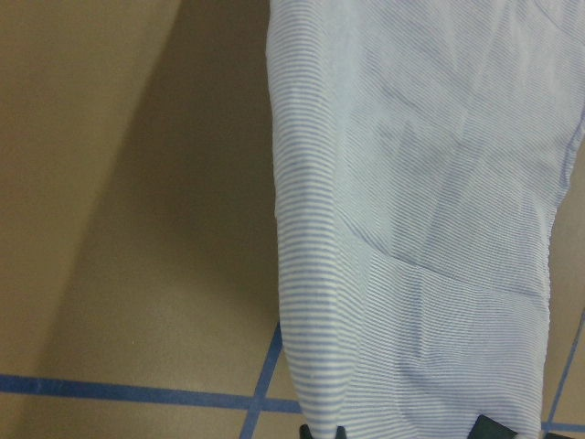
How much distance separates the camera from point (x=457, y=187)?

33.5 cm.

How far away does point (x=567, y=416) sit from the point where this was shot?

50.8 cm.

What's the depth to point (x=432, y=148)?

31.5 cm.

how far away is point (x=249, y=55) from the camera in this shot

26.5 cm.

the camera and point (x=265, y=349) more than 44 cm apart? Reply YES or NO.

NO.

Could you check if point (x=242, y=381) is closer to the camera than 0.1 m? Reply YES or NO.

NO.

